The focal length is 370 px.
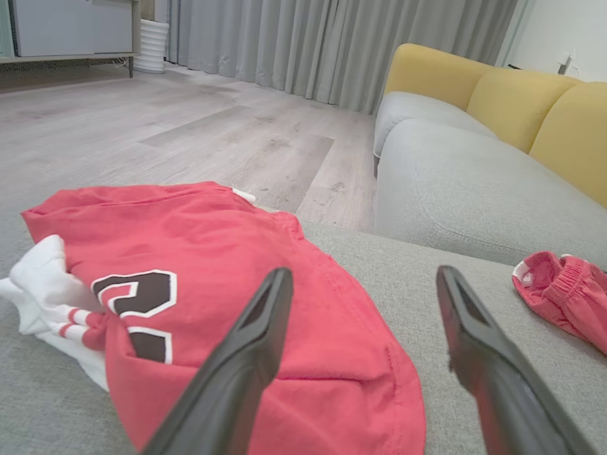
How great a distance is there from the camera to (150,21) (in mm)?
2783

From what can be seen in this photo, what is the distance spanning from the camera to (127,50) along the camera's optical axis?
8.354ft

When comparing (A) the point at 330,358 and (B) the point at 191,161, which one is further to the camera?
(B) the point at 191,161

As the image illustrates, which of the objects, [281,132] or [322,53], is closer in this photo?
[281,132]

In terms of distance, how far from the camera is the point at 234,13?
11.049 feet

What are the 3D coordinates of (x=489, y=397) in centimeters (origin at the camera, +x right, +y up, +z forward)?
(3.6, -3.3, 6.4)

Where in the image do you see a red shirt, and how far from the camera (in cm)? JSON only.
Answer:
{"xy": [221, 219], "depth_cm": 28.1}

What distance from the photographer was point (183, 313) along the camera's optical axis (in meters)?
0.177

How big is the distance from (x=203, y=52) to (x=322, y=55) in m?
1.067

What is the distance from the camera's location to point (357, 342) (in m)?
0.214

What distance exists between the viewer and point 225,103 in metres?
2.548

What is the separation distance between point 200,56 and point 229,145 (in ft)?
7.130

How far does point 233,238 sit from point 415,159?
0.754 meters

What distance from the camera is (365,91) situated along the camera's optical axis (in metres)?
3.401

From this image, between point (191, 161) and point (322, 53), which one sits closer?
point (191, 161)

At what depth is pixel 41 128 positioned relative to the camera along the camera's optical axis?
5.100 ft

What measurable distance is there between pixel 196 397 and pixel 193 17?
3948 mm

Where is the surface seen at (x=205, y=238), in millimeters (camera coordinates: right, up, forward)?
(-67, -8, 266)
